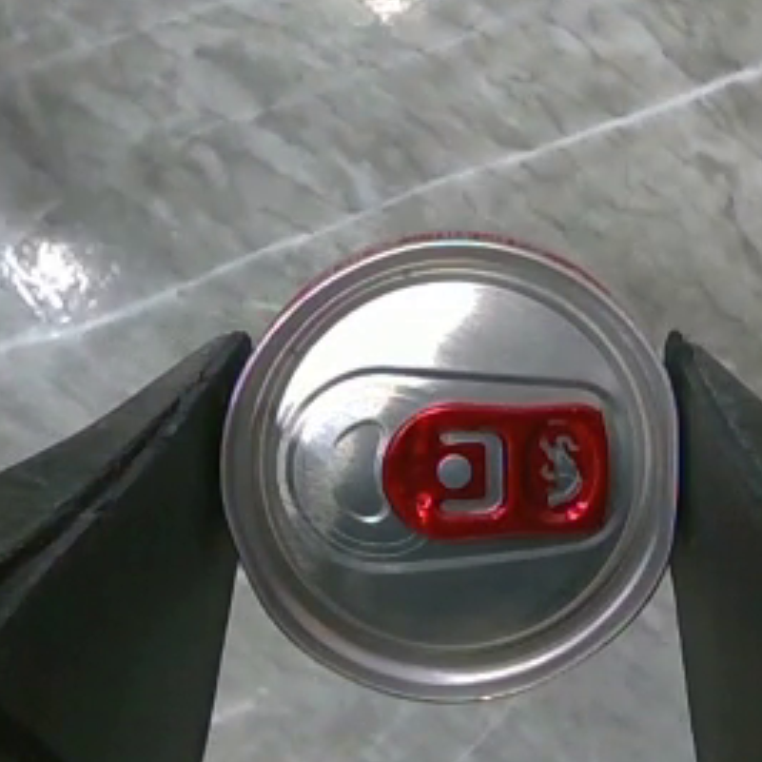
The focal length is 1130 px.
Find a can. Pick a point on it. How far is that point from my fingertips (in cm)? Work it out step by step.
Where the fingertips would meet: at (455, 365), depth ≈ 14.9 cm
Can: at (452, 443), depth ≈ 12.4 cm
Forward = object depth - fingertip depth = 12.4 - 14.9 = -2.5 cm
Right of the fingertips ≈ 0.1 cm
Down from the fingertips ≈ 0.6 cm
Distance = √(forward² + right² + down²) = √((-2.5)² + 0.1² + 0.6²) = 2.6 cm
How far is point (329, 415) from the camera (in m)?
0.124
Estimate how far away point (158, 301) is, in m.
0.340
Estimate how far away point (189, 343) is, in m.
0.340
